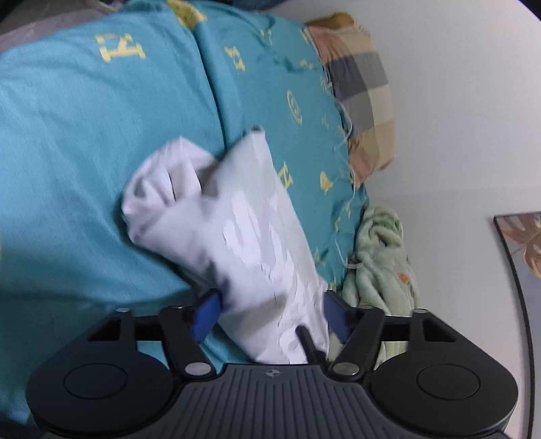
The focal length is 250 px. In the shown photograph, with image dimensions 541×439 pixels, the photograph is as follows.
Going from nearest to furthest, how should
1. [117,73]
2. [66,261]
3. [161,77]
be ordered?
[66,261] < [117,73] < [161,77]

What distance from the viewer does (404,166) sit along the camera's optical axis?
131.0 centimetres

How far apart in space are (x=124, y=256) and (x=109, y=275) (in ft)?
0.057

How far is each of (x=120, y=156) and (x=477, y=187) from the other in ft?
5.840

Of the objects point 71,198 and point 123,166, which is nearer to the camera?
point 71,198

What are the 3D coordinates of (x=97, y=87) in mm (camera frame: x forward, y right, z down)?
(134, -136, -114)

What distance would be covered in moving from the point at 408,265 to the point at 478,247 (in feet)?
2.014

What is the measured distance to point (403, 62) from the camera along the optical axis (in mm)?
899

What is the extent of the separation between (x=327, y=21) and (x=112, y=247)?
1.168 meters

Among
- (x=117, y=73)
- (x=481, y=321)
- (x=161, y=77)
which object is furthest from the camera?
(x=481, y=321)

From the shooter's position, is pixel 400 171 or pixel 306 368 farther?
pixel 400 171

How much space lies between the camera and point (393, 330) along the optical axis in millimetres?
87

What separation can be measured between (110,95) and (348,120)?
3.022 feet

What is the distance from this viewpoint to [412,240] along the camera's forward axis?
1.193 m

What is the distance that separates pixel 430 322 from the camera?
80 millimetres

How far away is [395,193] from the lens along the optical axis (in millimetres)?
1456

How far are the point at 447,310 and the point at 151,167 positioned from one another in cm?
112.4

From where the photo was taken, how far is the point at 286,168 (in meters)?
0.418

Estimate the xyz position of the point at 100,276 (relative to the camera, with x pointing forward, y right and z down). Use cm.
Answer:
(13.7, -11.4, 2.7)

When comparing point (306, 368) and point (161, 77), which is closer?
point (306, 368)

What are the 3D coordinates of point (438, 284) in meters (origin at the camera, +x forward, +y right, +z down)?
(0.949, 0.745, 0.222)

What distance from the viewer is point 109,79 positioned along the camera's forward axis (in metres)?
0.142

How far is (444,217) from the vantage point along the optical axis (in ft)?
3.884
